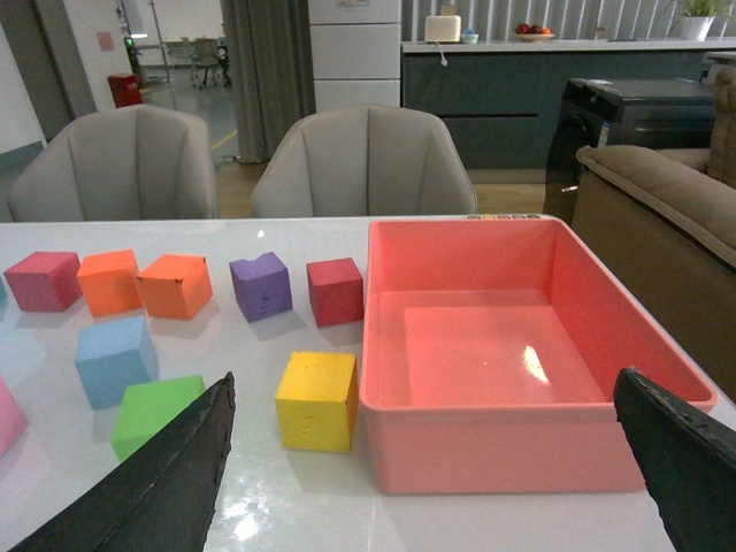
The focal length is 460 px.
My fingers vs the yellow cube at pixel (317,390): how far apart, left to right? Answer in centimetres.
5.1 centimetres to the left, more or less.
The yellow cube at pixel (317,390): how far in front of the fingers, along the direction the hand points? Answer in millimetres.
Approximately 208 millimetres.
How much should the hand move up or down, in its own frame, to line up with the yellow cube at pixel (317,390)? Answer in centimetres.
Move the gripper 19.9 centimetres down.
